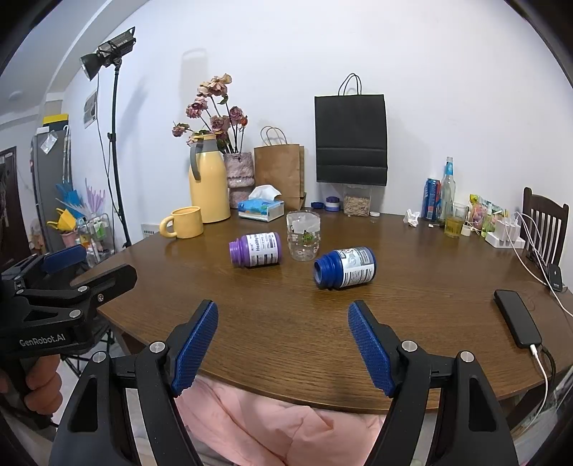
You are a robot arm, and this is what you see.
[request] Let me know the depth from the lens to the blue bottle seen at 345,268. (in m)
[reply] 0.332 metres
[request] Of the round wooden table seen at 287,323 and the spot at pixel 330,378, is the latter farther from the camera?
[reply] Nope
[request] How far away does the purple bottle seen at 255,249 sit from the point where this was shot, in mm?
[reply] 411 millimetres
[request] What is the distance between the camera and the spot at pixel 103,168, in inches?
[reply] 51.4 inches
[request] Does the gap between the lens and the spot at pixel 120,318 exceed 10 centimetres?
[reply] Yep
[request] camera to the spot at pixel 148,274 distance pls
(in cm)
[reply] 41.4 centimetres
